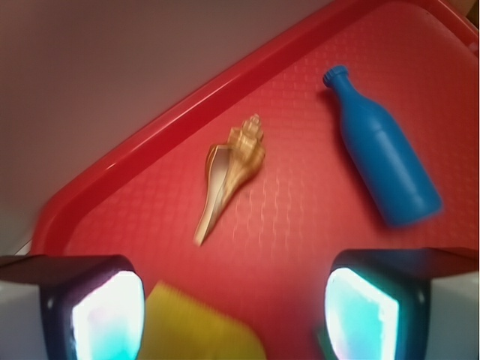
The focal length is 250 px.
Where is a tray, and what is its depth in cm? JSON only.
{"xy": [315, 233], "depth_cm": 15.9}
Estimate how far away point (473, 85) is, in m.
0.18
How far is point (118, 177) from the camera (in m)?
0.17
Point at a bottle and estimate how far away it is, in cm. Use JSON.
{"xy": [386, 157], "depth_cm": 13.8}
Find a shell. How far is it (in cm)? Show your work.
Position in the image: (233, 169)
Edge pixels: (205, 163), (238, 188)
Size in pixels = √((238 − 205)² + (188 − 163)²) = 41 px
Real size ≈ 2.6 cm
Depth = focal length × real size ÷ size in pixels = 250 × 2.6 ÷ 41 = 15.9 cm
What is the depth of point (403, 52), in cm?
19.2
